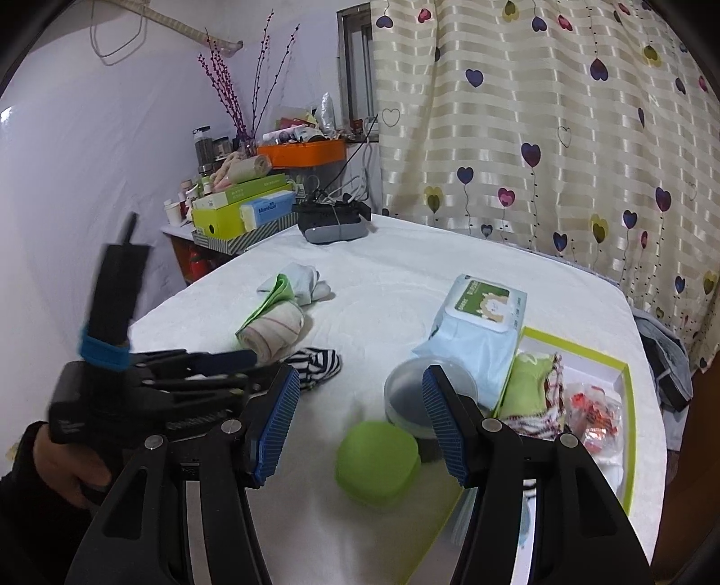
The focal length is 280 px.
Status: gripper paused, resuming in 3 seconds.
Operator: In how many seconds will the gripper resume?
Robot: The gripper will resume in 3 seconds.
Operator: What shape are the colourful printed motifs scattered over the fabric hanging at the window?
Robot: Hearts
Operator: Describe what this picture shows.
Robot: Black gripper jaws face a white-covered table holding rolled and crumpled fabric items, a green object and an open box, while a person's hand holds another black device at the left.
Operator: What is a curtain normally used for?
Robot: It is used to cover a window to block light and give privacy.
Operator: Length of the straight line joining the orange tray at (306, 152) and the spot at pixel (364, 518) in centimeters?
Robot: Around 86.6 cm
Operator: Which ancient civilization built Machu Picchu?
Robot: Machu Picchu was built by the Inca civilization.
